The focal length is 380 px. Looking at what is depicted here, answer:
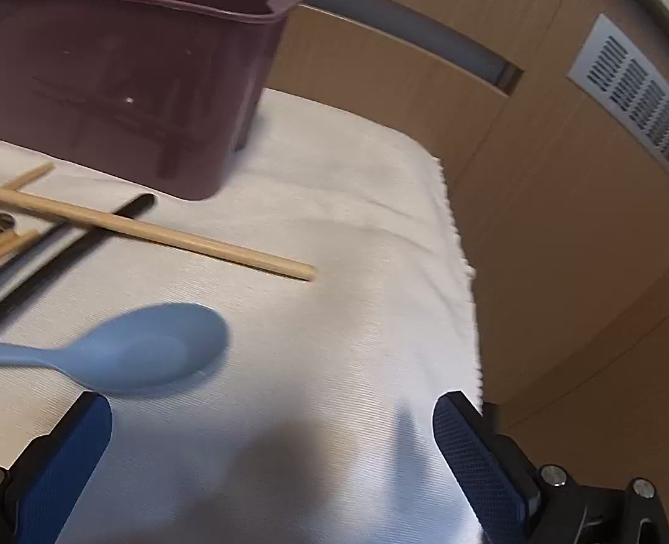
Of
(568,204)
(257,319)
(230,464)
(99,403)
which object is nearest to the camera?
(99,403)

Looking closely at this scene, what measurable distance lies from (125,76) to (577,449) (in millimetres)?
748

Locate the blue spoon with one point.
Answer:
(126,349)

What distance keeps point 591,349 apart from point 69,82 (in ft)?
2.482

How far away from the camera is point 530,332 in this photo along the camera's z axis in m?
0.555

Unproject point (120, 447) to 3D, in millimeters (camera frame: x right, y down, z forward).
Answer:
(-70, 60, 104)

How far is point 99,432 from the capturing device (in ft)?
0.289

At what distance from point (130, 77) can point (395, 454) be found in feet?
0.638

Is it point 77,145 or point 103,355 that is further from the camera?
point 77,145

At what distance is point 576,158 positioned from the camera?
33.6cm

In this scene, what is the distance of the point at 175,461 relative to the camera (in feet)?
0.358

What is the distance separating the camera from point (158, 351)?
0.125 m

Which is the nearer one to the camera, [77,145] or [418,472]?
[418,472]

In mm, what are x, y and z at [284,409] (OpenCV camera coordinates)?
(-17, 51, 135)

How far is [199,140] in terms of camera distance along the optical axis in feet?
0.538

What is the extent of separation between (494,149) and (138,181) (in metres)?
0.316

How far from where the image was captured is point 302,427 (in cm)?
13.2

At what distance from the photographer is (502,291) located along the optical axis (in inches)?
19.19
